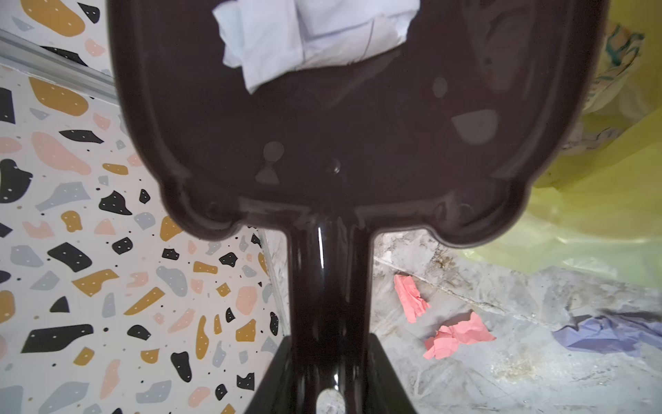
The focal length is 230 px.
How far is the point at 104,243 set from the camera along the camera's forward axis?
36.5 centimetres

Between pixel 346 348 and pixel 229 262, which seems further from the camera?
pixel 229 262

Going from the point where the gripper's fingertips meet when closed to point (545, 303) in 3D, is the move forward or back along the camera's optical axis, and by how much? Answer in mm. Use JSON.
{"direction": "forward", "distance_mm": 187}

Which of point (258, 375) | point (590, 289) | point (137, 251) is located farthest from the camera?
point (258, 375)

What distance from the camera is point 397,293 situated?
376mm

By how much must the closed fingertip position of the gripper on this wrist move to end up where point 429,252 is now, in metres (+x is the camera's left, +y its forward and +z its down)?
(-0.156, 0.259, -0.003)

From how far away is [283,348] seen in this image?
0.076 m

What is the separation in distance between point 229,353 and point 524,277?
1.632 feet

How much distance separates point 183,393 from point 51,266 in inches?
10.04

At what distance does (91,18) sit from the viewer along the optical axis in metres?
0.351

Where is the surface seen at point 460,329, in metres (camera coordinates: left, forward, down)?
(-0.186, 0.324, 0.144)

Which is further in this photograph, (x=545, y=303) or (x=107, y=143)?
(x=107, y=143)

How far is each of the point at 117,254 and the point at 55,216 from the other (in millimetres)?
88

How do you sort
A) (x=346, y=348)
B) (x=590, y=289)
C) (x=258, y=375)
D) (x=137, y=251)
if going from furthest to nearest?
(x=258, y=375)
(x=137, y=251)
(x=590, y=289)
(x=346, y=348)

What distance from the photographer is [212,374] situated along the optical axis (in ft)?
1.364

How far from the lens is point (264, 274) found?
23.12 inches

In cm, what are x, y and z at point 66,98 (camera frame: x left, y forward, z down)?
(43.3, 38.8, -18.8)

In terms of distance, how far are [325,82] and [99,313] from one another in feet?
1.468

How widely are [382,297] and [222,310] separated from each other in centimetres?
31.8

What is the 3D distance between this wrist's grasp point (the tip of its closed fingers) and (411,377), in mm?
346

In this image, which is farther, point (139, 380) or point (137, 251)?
point (137, 251)

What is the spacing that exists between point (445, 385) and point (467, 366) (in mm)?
43

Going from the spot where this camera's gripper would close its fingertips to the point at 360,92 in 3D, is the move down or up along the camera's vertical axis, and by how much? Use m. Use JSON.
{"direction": "up", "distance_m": 0.089}

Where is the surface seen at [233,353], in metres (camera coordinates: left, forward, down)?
(0.182, 0.458, 0.247)

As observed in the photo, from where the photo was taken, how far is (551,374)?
0.276 metres

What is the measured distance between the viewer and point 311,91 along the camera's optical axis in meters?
0.076

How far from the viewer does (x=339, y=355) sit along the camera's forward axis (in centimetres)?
7.5
